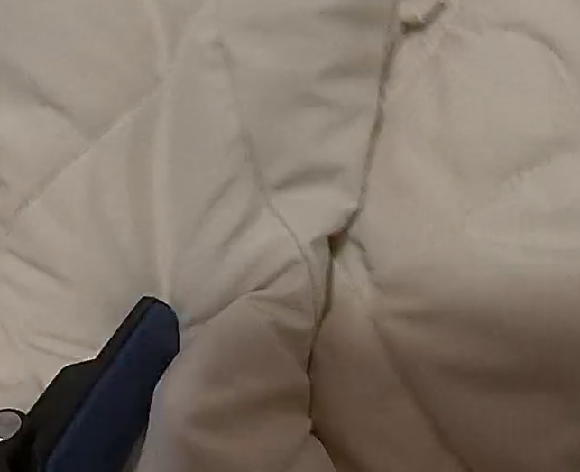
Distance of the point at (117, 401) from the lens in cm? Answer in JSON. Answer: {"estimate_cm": 9.1}
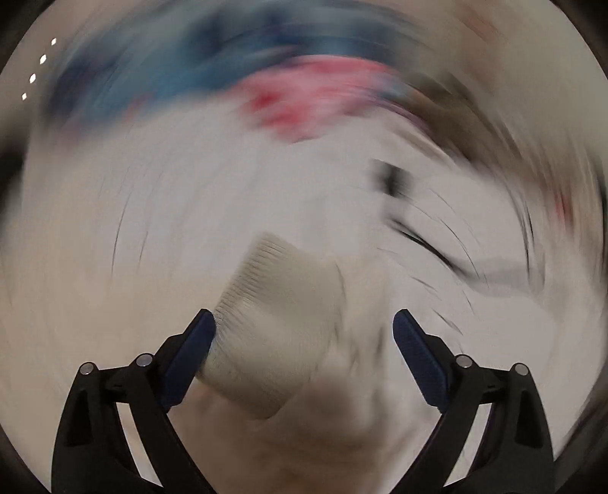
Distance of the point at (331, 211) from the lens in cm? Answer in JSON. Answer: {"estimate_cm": 27.5}
